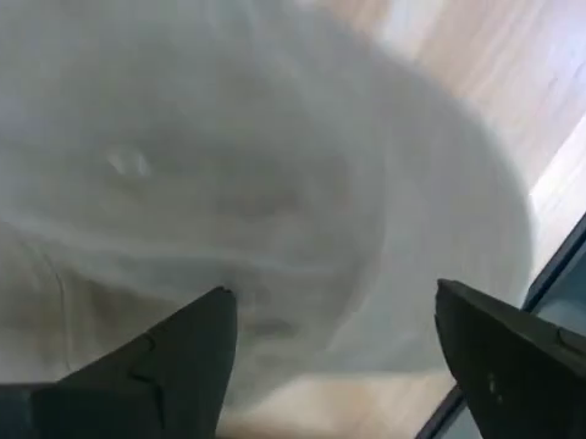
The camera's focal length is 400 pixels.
Hey, which is nearer the camera, pixel 7,99 or pixel 480,96?
pixel 7,99

How far does pixel 585,360 sit from pixel 22,94? No need to be exact. Write numbers in words.
seventeen centimetres

Please tell me the depth of pixel 79,339 as seen from the camera. No need to be exact. Write numbers in words.
seventeen centimetres

